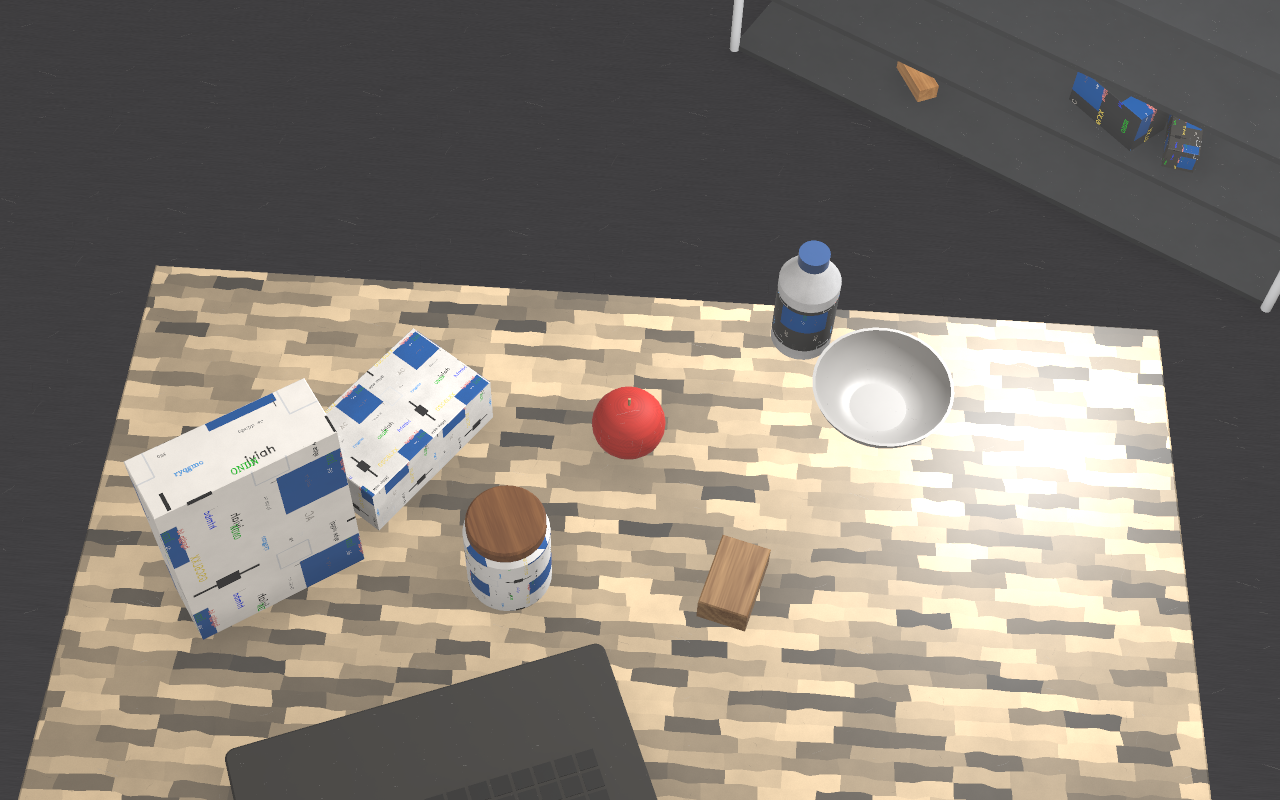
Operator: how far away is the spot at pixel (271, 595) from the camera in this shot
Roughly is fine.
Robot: about 1.6 m
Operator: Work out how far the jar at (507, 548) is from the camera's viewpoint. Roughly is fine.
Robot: about 1.6 m
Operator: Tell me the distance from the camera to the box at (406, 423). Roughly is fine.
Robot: about 1.7 m
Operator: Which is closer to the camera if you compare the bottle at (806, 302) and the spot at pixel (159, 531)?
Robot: the spot at pixel (159, 531)
